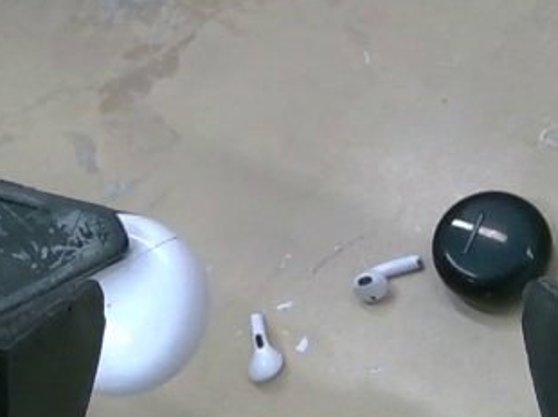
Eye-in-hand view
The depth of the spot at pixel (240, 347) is 33 cm.
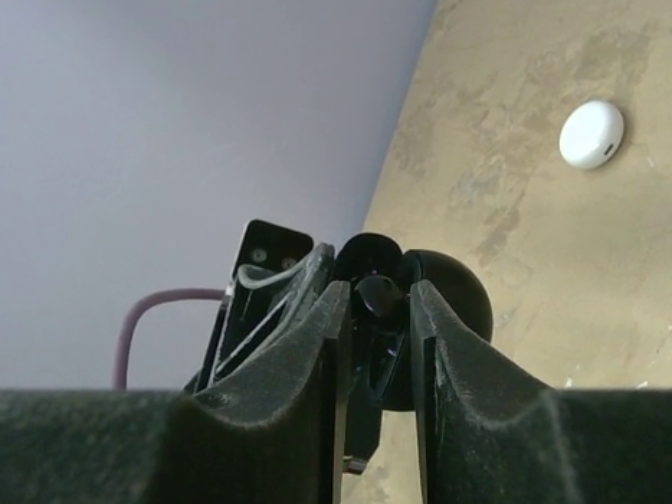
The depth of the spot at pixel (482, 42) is 59 cm.
